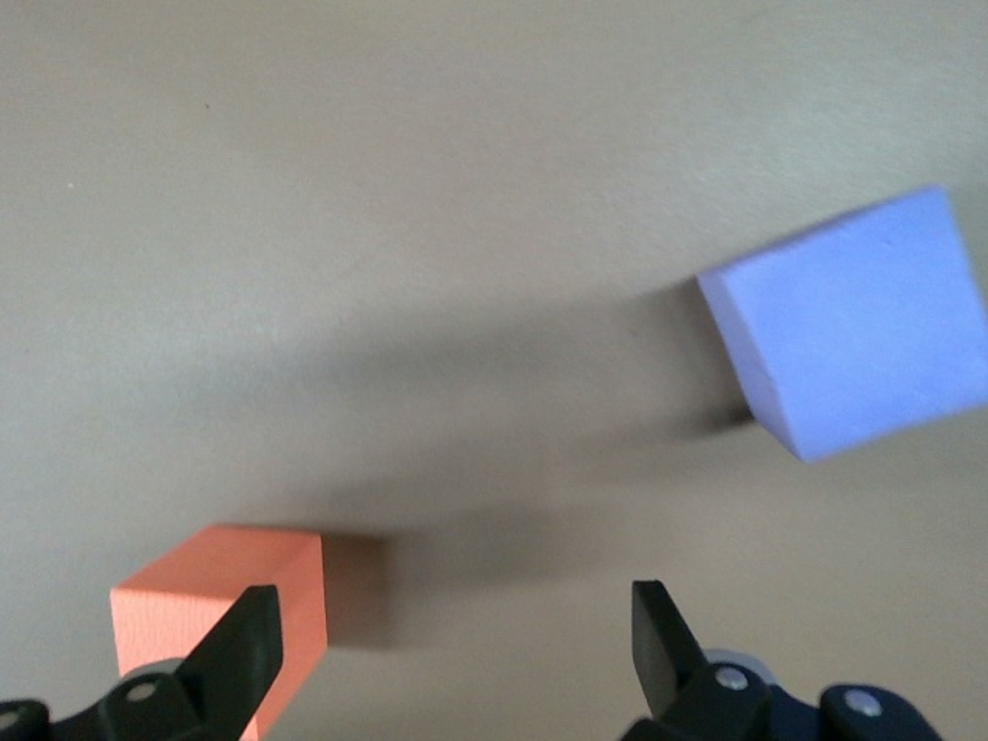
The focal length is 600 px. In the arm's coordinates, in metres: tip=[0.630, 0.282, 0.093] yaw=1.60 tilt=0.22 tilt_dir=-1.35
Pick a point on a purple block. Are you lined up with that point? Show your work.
Purple block: pixel (842, 324)
Where the gripper would land: (516, 480)
Error right in the image ≈ 0.101 m
Error up in the image ≈ 0.072 m
Image right, in the arm's axes = (cos(yaw), sin(yaw)) = (cos(1.60), sin(1.60)) = (-0.029, 1.000)
Image up, in the arm's axes = (-sin(yaw), cos(yaw)) = (-1.000, -0.029)
Move = error right · image right + error up · image up = 0.101 · (-0.029, 1.000) + 0.072 · (-1.000, -0.029) = (-0.075, 0.099) m
Target = tip + move = (0.630, 0.282) + (-0.075, 0.099) = (0.555, 0.381) m
Length of the move = √((-0.075)² + 0.099²) = 0.124 m
Lined up (within 0.02 m)? 0.124 ≥ 0.02, so no
